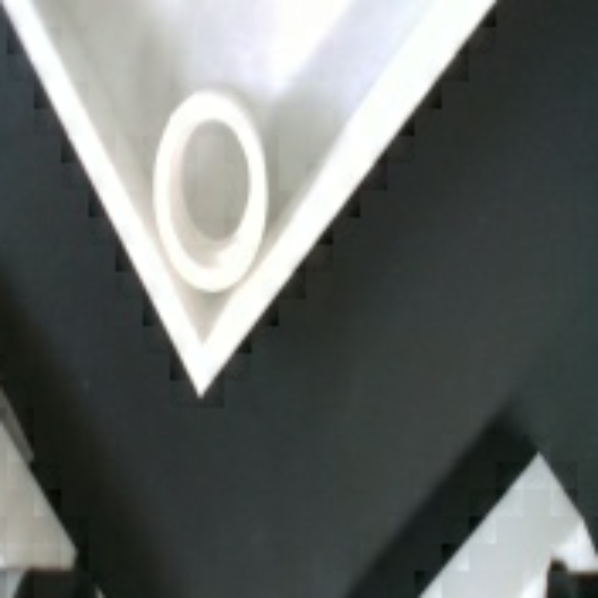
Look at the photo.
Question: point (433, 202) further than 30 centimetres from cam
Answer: No

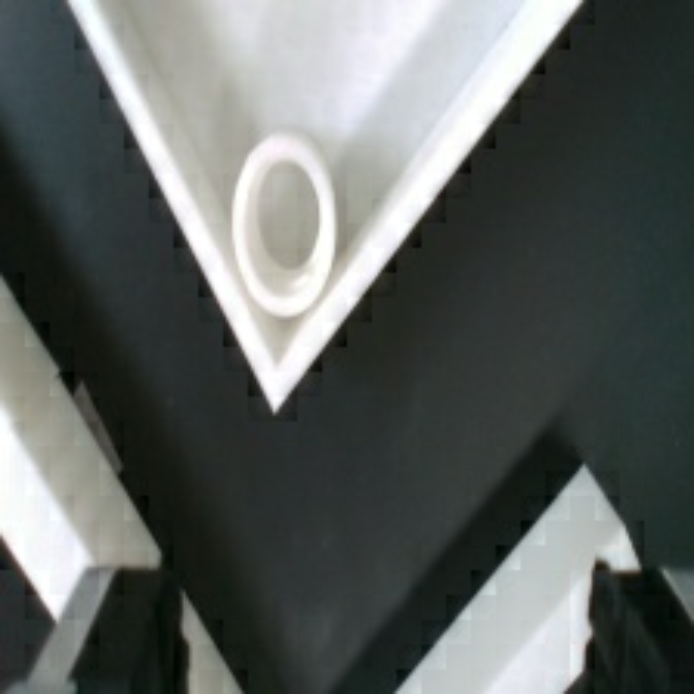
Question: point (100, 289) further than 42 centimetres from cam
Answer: No

